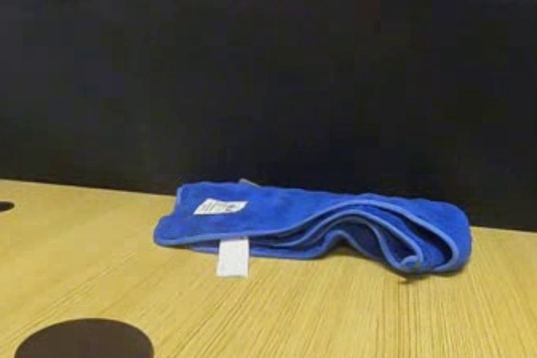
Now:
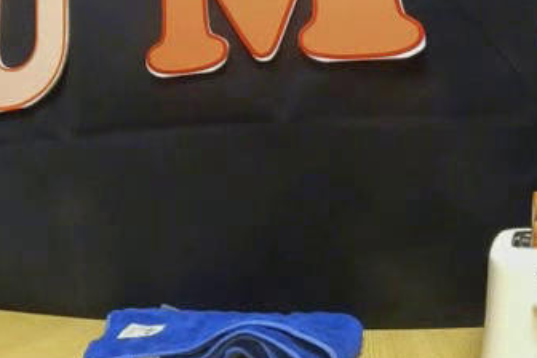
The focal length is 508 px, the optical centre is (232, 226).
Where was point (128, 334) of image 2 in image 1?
[206, 211]
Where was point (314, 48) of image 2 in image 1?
out of view
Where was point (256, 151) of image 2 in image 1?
[372, 16]
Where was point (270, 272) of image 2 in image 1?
[374, 154]
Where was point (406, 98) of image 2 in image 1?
out of view
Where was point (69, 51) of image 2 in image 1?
out of view
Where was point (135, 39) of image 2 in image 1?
out of view
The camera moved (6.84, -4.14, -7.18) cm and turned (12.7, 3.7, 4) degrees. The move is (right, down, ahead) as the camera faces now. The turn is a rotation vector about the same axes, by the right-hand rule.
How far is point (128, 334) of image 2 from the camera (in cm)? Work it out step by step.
Same point in image 1: (206, 211)
Lens distortion: too large to triangulate
Depth by eye ≈ 60.4 cm
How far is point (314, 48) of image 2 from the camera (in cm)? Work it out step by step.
Same point in image 1: out of view, so can't triangulate
Depth by eye ≈ 52.6 cm
